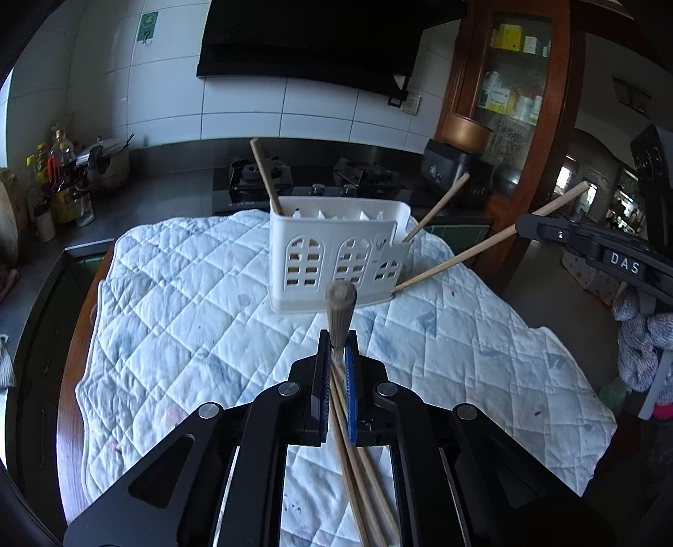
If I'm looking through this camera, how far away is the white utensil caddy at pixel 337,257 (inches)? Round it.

It's roughly 12 in from the lens.

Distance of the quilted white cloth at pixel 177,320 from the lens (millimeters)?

Its depth is about 299 mm.

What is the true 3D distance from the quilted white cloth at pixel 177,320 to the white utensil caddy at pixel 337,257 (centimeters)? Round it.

Just about 23 cm.

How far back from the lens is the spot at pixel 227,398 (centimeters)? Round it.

23 cm.

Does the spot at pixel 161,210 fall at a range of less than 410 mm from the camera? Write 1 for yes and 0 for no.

0

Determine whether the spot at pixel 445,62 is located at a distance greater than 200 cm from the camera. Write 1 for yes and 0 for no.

0

